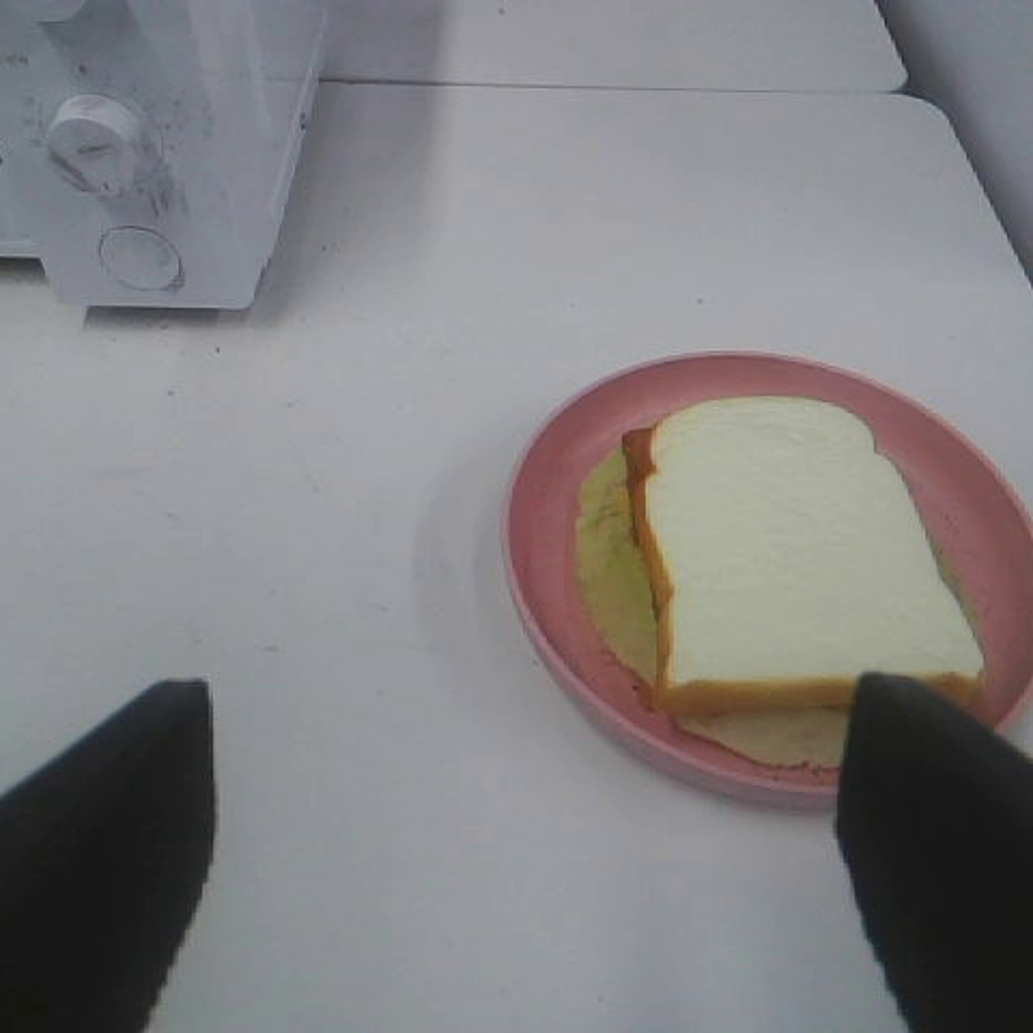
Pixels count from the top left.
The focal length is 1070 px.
(1) Seen in the photo, is the pink plate at pixel 975,521 positioned left or right of the round button at pixel 138,257? Answer in JSON.
Solution: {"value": "right"}
(2) Does the round button at pixel 138,257 measure wider than 2 cm? Answer in JSON.
Solution: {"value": true}
(3) Picture-wise, does getting the round button at pixel 138,257 to the pink plate at pixel 975,521 require moving it down or up? Answer in JSON.
Solution: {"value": "down"}
